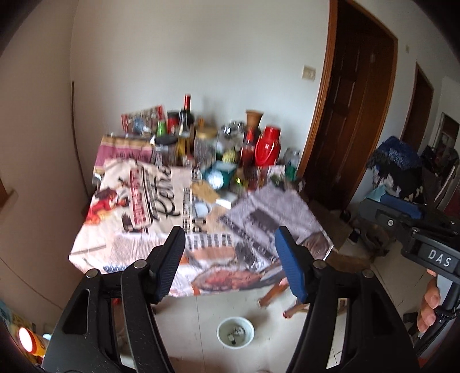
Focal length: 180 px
What's the grasp width for the red jug at <267, 150> in inches? Leave out the unit. 4.1
how far away is the red jug at <267, 150> from the white bowl at <226, 328>
[inches] Leave out the unit. 37.6
